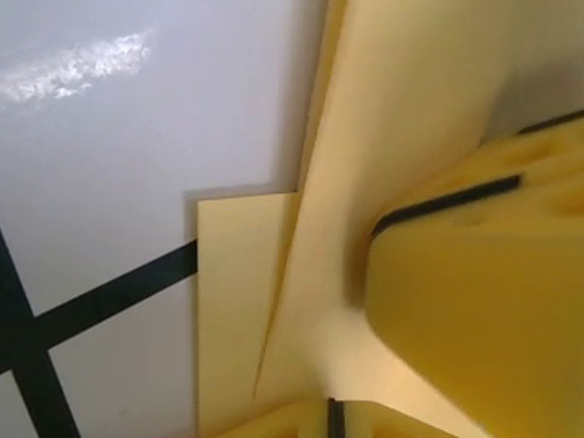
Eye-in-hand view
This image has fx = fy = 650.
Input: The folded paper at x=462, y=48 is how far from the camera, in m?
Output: Approximately 0.105 m.
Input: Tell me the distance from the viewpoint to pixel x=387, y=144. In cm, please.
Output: Approximately 9.6 cm.
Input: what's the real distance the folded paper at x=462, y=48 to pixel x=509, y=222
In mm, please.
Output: Approximately 42 mm.
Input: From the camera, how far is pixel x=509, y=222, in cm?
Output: Approximately 7.6 cm.
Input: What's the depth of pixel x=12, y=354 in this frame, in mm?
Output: Approximately 66 mm.
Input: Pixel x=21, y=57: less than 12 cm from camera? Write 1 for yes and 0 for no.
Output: 1
